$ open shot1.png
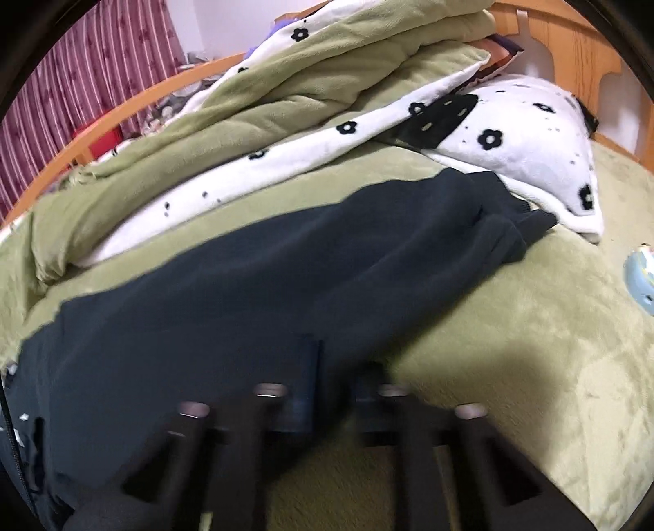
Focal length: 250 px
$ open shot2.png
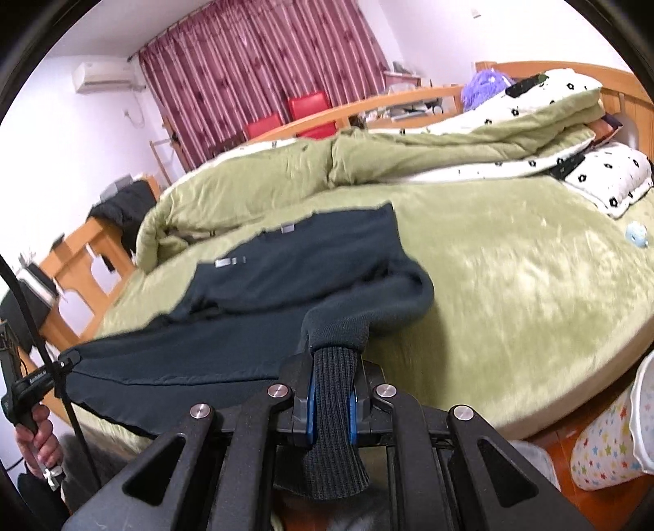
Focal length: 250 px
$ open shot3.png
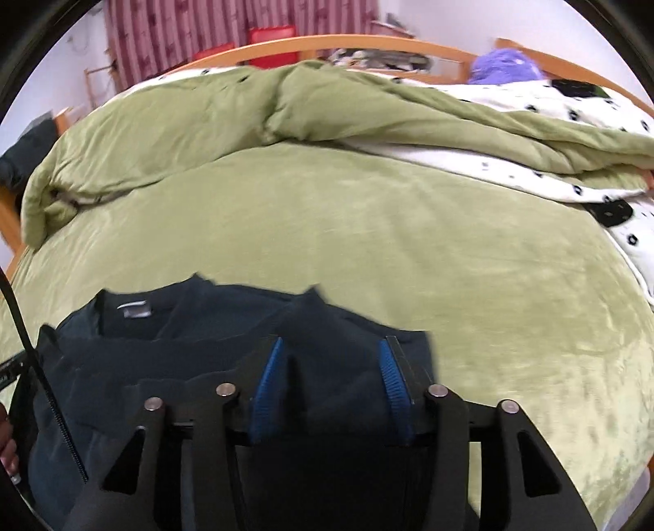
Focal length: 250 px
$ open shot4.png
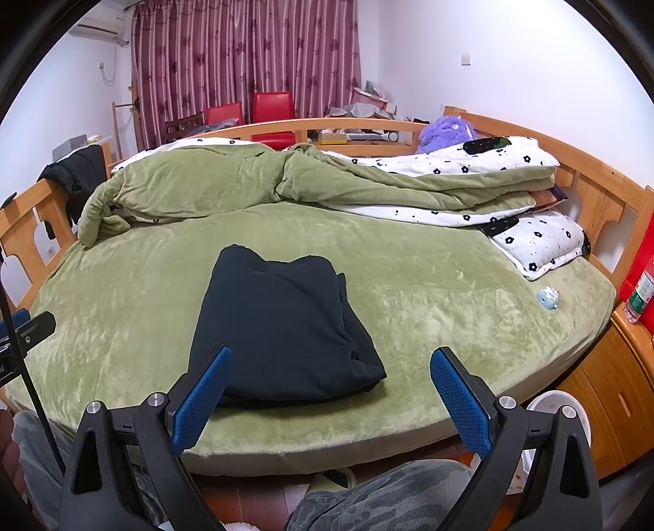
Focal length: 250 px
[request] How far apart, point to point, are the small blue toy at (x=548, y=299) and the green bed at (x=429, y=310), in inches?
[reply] 13.3 inches.
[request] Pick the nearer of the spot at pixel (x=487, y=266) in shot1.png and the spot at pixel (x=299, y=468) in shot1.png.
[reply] The spot at pixel (x=299, y=468) in shot1.png.
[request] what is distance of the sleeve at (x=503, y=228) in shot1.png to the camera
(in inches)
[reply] 5.1 inches.
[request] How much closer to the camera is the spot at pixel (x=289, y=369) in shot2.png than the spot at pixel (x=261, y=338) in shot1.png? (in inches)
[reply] 0.8 inches.
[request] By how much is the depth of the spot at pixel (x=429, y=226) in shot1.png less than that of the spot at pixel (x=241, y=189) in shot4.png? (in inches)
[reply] 26.8 inches.
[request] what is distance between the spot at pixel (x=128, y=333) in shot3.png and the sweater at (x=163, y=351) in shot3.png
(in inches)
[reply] 2.9 inches.
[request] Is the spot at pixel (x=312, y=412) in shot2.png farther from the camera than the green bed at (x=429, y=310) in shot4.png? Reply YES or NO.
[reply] NO.
